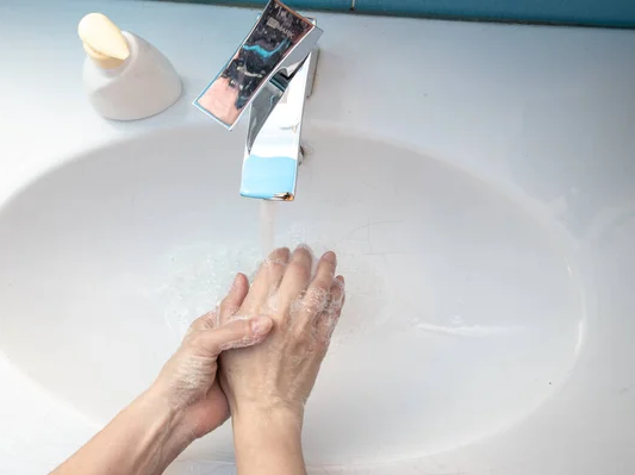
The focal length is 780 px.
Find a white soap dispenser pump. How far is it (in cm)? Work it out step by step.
Position in the image: (125, 72)
Opposite edges: (79, 23), (161, 111)
Span in the image = √((161 - 79)² + (111 - 23)²) = 120 px
Actual span ≈ 11.4 cm
Depth = focal length × actual span / span in the image = 780 × 11.4 / 120 = 74.1 cm
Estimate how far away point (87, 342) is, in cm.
79.9
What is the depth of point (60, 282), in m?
0.816
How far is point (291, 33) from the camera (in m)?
0.635
